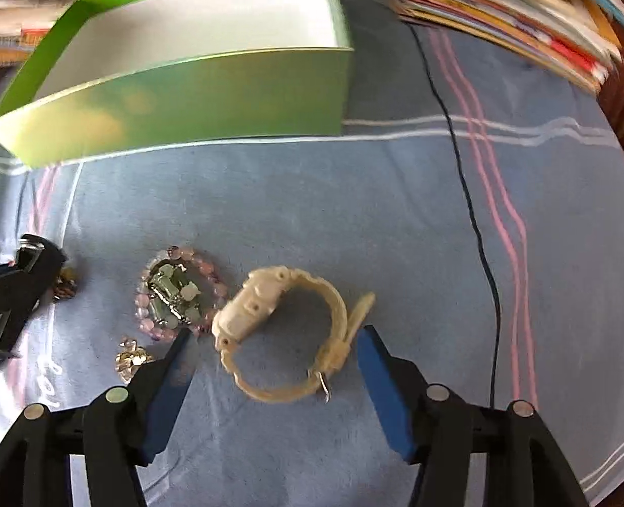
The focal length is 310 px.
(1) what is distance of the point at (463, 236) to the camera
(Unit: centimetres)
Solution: 18.1 cm
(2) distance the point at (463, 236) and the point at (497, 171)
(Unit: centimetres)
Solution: 6.7 cm
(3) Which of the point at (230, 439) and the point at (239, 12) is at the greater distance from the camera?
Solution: The point at (239, 12)
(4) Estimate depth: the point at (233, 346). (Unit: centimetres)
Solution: 12.6 cm
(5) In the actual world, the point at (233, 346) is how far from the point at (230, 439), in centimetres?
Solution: 6.3 cm
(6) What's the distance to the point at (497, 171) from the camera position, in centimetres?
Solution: 19.7 cm
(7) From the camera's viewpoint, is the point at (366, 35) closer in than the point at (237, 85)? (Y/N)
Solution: N
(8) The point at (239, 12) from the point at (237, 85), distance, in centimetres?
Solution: 19.3 cm
